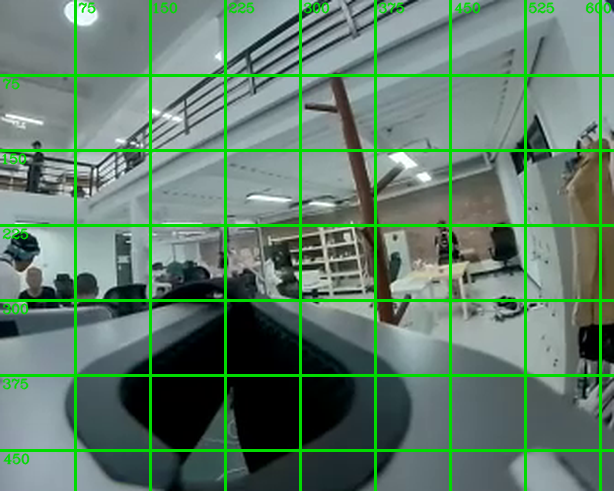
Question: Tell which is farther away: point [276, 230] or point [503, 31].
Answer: That's point [276, 230].

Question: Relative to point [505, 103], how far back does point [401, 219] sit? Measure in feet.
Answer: Just about 13.2 feet.

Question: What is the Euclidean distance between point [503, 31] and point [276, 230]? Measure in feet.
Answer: Approximately 20.9 feet.

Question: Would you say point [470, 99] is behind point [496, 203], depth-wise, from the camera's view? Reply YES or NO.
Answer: NO

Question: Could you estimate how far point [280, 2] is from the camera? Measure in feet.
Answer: Looks like 8.2 feet.

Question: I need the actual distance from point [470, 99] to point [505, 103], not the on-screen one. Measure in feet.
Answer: Around 2.4 feet, point to point.

